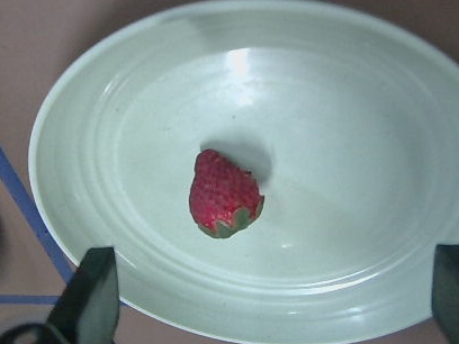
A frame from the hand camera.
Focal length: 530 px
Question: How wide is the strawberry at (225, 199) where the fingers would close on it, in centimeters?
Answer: approx. 3.0cm

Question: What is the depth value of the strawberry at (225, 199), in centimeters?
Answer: approx. 21.2cm

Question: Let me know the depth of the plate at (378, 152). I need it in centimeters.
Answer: approx. 20.7cm

